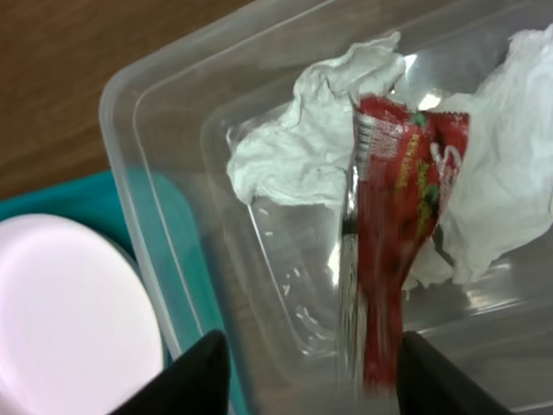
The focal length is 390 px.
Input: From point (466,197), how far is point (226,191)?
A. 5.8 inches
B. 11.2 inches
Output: A
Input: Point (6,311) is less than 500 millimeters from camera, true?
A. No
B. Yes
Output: B
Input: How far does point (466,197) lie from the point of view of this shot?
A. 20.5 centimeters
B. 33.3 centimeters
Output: A
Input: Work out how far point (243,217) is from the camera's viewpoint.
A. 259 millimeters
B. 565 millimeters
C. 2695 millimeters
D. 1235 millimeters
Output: A
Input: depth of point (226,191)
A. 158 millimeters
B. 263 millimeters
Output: B
